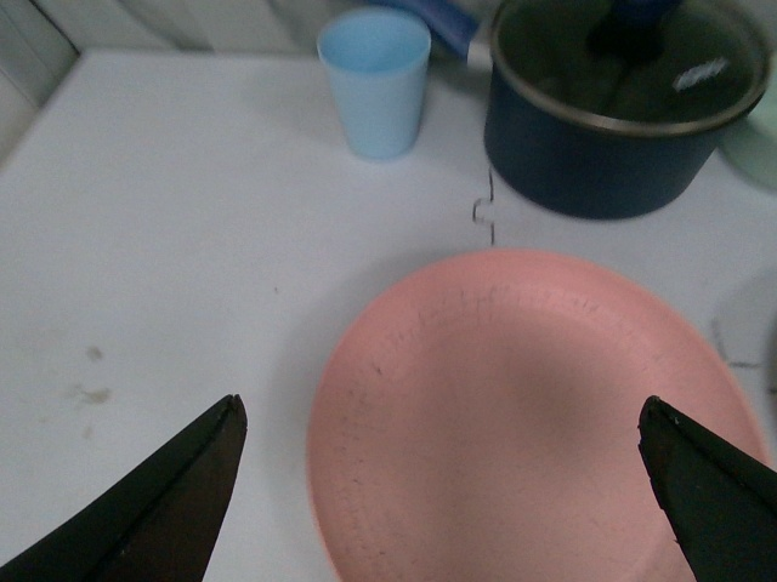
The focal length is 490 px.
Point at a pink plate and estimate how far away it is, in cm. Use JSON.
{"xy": [474, 435], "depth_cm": 26.8}
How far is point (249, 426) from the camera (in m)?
0.282
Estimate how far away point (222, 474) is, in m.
0.090
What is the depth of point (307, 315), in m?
0.318
